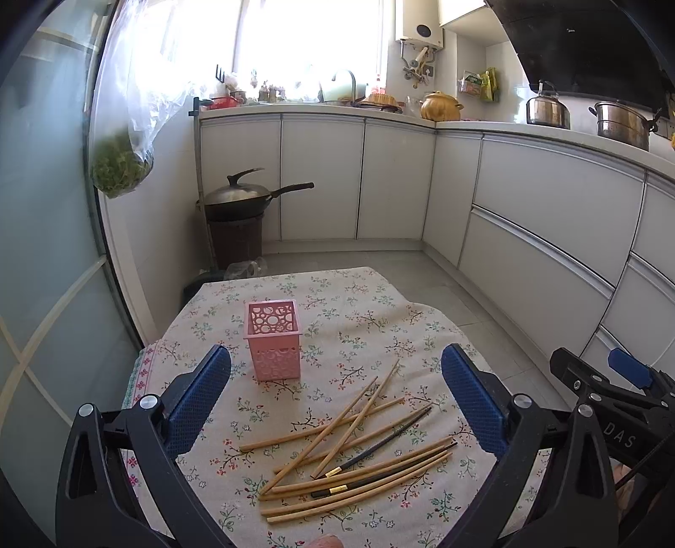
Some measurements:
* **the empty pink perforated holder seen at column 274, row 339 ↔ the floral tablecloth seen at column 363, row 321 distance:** 22.1 centimetres
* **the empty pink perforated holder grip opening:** 6.9 centimetres
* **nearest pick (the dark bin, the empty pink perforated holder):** the empty pink perforated holder
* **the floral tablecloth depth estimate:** 50.3 centimetres
